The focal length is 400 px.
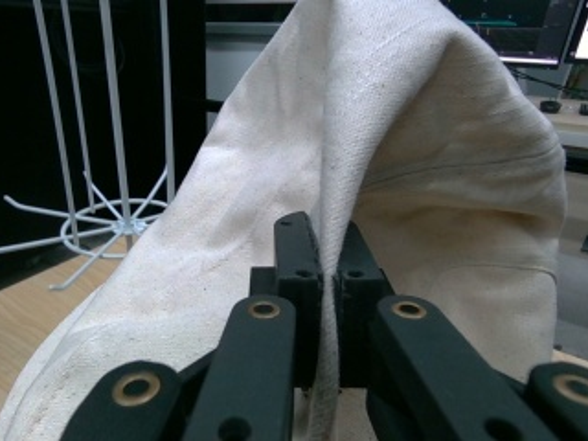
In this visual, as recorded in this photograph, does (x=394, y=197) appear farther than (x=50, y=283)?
No

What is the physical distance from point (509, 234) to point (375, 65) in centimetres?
10.0

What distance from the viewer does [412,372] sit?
0.058 m

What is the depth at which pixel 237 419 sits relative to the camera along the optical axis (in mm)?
49

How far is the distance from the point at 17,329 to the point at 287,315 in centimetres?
55.5

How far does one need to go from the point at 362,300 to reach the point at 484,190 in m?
0.095

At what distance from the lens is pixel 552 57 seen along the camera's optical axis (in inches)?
59.70

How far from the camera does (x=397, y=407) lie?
0.068 metres

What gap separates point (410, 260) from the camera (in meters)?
0.168

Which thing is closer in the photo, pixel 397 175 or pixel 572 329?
pixel 397 175

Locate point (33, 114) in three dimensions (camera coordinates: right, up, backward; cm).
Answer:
(-85.8, 34.9, -127.4)

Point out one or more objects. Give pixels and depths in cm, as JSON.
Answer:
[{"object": "hat", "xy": [403, 155], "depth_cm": 14.6}]

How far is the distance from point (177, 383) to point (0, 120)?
1.491 metres

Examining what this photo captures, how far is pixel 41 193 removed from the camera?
4.486 feet

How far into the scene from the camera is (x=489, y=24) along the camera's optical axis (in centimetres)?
157.6

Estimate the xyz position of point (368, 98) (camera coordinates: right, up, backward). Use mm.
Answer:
(17, 28, -94)

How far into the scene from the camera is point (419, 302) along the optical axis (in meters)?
0.074

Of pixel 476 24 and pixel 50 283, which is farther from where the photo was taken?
pixel 476 24
